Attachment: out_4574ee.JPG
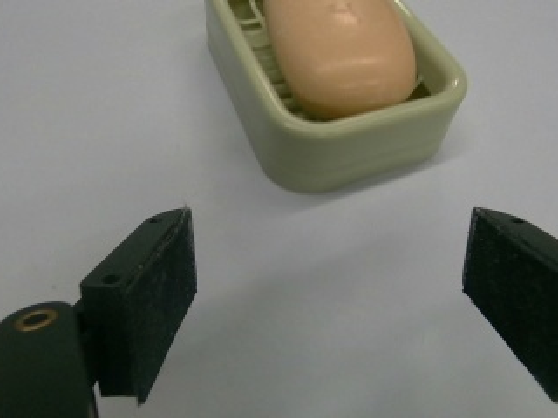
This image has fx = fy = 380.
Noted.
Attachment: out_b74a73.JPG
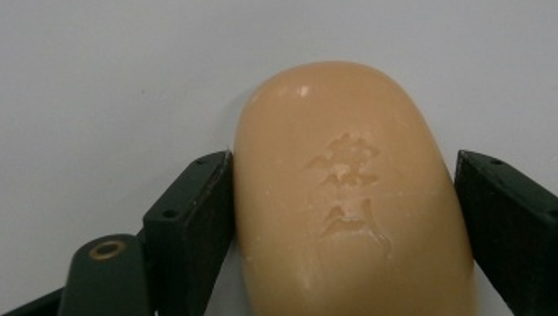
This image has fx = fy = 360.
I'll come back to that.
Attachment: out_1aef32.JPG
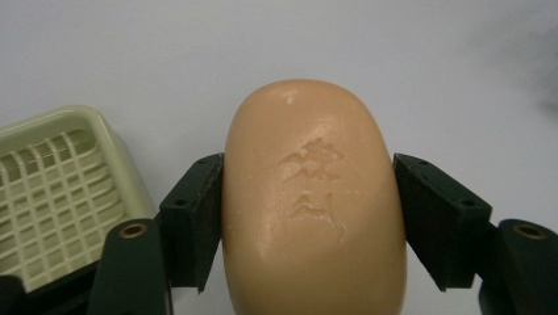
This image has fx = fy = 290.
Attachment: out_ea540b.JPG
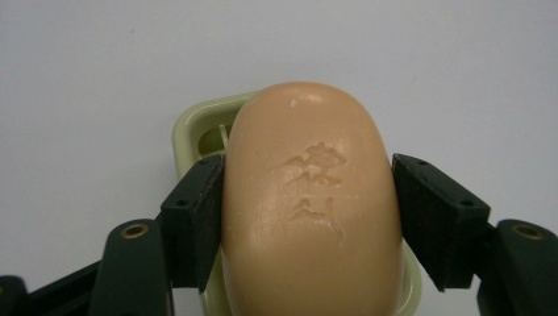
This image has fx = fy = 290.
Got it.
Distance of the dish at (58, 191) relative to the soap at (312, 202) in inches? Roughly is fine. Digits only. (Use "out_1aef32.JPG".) 6
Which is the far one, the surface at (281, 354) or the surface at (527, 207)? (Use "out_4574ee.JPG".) surface at (527, 207)
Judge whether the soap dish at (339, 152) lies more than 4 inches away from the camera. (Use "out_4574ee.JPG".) Yes
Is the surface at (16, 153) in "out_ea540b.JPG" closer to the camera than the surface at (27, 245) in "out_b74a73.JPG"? No
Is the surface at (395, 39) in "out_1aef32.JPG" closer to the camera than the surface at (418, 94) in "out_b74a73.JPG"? No
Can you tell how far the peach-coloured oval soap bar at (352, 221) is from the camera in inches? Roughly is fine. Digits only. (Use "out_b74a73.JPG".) 3
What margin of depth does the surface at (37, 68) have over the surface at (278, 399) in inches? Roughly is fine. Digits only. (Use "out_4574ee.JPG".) 3
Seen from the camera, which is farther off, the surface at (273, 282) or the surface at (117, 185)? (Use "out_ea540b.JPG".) surface at (117, 185)
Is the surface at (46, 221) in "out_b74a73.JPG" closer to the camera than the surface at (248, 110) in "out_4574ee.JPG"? Yes
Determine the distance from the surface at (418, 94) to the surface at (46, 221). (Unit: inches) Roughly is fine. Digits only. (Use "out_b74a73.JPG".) 5
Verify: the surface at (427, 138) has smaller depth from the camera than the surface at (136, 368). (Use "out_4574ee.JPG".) No
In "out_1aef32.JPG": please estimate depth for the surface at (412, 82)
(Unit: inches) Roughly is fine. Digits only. 10
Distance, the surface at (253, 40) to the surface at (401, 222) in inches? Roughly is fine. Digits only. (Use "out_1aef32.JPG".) 9
